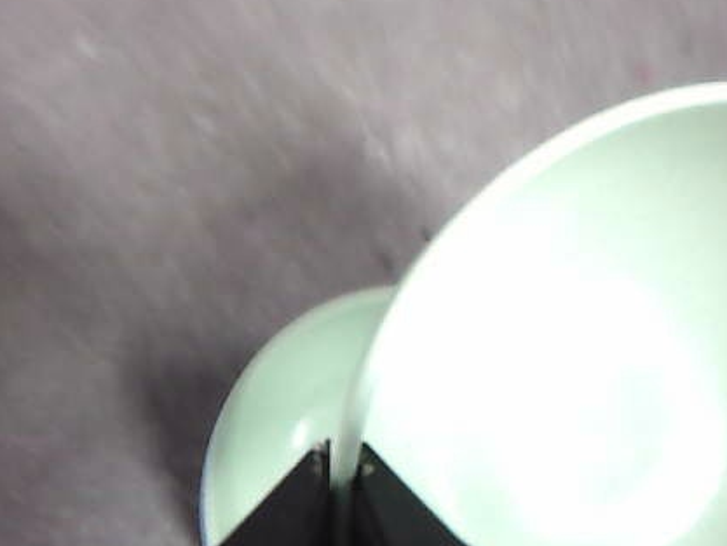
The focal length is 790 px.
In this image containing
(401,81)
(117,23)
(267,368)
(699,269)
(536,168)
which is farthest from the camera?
(401,81)

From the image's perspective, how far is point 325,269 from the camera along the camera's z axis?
33.9 cm

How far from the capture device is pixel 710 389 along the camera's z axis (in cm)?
17.4

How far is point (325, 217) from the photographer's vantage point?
348 mm

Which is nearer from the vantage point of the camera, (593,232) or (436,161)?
(593,232)

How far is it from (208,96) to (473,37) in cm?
14.0

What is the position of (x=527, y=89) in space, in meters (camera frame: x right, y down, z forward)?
(0.081, -0.091, 0.403)

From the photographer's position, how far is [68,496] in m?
0.280

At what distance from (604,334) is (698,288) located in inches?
0.83

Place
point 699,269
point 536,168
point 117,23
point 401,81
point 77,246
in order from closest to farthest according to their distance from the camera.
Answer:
point 536,168
point 699,269
point 77,246
point 117,23
point 401,81

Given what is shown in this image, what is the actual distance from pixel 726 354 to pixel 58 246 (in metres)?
0.245

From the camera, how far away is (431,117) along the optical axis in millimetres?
382

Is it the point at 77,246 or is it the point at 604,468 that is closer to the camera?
the point at 604,468

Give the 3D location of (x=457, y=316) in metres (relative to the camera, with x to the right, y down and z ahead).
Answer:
(0.018, 0.008, 0.151)

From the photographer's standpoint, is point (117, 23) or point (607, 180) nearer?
point (607, 180)

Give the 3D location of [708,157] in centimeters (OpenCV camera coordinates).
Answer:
(6.4, -2.1, 15.1)

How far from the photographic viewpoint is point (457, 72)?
396 mm

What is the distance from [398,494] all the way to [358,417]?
0.013 m

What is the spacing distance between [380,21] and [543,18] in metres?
0.090

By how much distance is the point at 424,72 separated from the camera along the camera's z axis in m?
0.391

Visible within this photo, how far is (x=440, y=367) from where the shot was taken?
15.1 centimetres

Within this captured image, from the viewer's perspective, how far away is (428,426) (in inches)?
6.01

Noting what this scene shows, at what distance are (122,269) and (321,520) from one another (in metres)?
0.231
